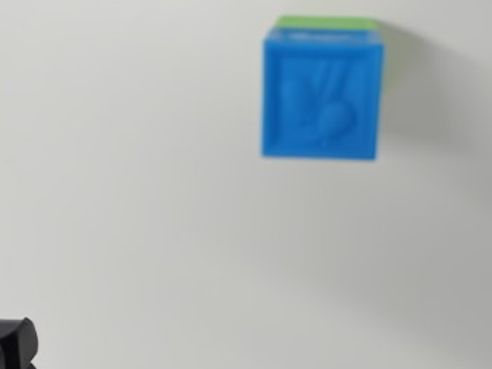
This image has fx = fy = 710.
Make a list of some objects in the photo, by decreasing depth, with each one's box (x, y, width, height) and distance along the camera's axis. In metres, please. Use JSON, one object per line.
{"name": "green block", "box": [276, 15, 102, 16], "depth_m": 0.385}
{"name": "blue block", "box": [261, 27, 123, 133], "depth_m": 0.317}

